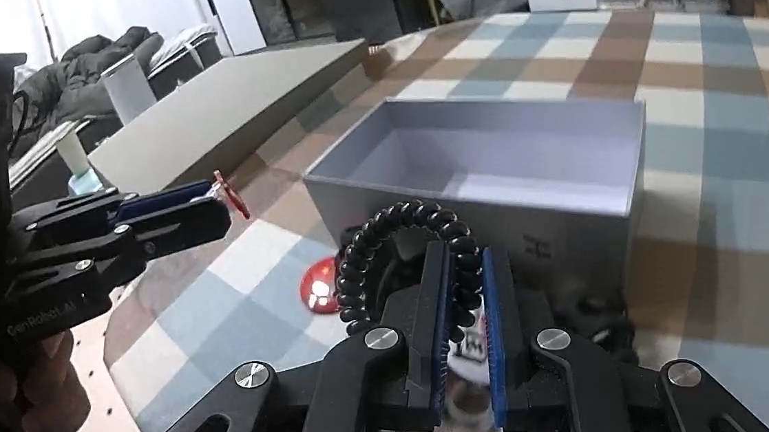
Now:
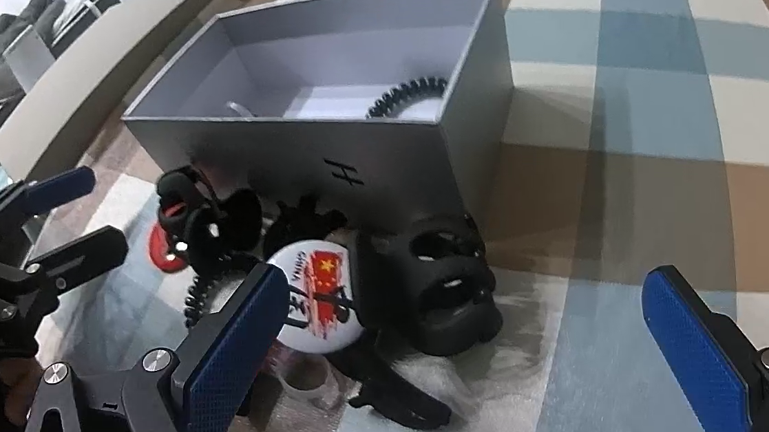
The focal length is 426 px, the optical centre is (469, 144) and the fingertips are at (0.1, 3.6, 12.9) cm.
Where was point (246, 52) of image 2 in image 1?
[407, 136]
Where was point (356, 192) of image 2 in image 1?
[537, 262]
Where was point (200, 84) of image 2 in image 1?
[366, 157]
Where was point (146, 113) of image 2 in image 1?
[323, 174]
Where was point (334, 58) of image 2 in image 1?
[492, 151]
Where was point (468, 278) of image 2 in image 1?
[613, 332]
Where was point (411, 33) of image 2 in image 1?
[569, 140]
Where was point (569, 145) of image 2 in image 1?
[683, 239]
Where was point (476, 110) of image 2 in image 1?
[636, 208]
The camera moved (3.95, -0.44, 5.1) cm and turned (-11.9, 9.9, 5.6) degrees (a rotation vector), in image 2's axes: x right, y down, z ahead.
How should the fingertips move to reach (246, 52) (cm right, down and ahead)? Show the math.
Match in image 1: (407, 136)
Lens distortion: too large to triangulate
Depth ≈ 24.5 cm
Right of the camera ≈ -14.5 cm
Down from the camera ≈ -6.0 cm
Offset = (right, down, depth) − fingertips = (-14.5, -6.0, 24.5) − (0.1, 3.6, 12.9) = (-14.6, -9.6, 11.6) cm
Between the fingers? no
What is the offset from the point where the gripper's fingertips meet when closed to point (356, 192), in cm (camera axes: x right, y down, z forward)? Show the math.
Match in image 1: (537, 262)
Lens distortion: small
Without the rotation = (537, 262) rotated by (11.9, -9.9, -5.6) degrees = (468, 166)
Shift in x = 468 − 356 = 112 px
Pixels from centre = 468 − 469 = -1 px
Depth = (focal length × move right − pixels from centre × move ahead) ÷ shift = (426 × 3.95 − (-1) × 5.1) ÷ 112 = (1682.7 − (-5.1)) ÷ 112 = 1687.8 ÷ 112 = 15.1 cm
Right of the camera = (x − centre x) × depth ÷ focal length = (356 − 469) × 15.1 ÷ 426 = -4.0 cm
Down from the camera = (y − centre y) × depth ÷ focal length = (192 − 144) × 15.1 ÷ 426 = 1.7 cm
Offset = (right, down, depth) − fingertips = (-4.0, 1.7, 15.1) − (0.1, 3.6, 12.9) = (-4.1, -1.9, 2.2) cm
Between the fingers? no
